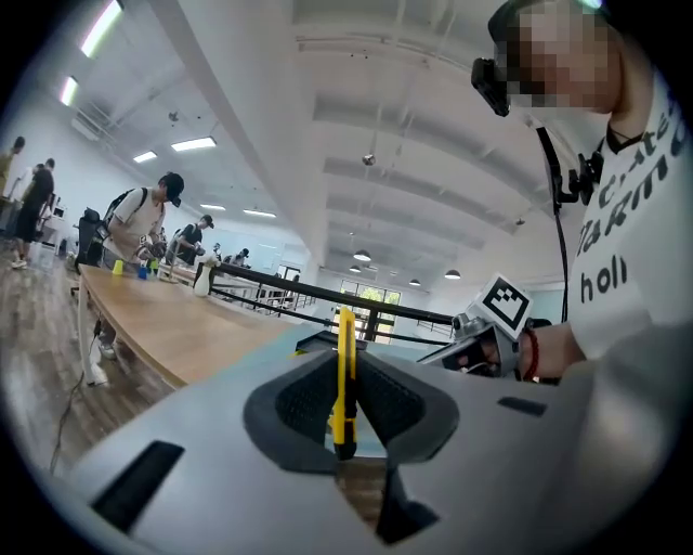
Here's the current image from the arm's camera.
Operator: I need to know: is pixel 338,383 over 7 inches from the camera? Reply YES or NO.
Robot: NO
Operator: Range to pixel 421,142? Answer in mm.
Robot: roughly 1974 millimetres
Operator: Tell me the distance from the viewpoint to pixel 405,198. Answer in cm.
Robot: roughly 367.3 centimetres
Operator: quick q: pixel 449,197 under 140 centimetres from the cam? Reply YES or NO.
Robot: NO
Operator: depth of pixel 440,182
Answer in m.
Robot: roughly 2.969 metres
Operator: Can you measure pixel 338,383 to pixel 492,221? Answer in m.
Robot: roughly 5.144 metres
